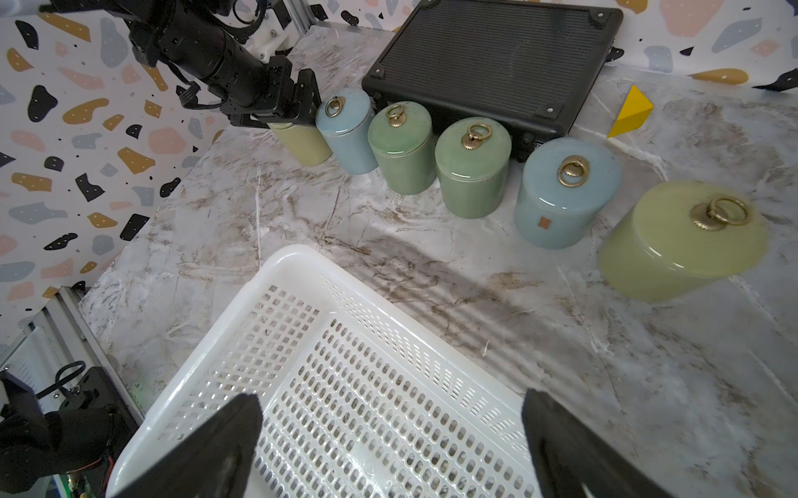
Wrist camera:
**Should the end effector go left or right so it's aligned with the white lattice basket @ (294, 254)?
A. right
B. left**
B

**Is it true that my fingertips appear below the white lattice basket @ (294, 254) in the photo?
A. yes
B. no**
A

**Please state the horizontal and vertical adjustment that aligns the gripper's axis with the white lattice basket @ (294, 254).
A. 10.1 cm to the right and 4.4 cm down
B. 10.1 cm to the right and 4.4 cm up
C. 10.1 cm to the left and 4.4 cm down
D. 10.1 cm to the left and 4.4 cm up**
C

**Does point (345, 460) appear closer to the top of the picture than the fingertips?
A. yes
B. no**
B

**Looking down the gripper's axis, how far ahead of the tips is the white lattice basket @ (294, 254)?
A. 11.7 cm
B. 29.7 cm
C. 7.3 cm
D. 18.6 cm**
D

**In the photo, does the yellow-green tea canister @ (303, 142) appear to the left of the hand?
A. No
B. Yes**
B

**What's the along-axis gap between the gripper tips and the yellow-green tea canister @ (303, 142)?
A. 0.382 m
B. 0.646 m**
A

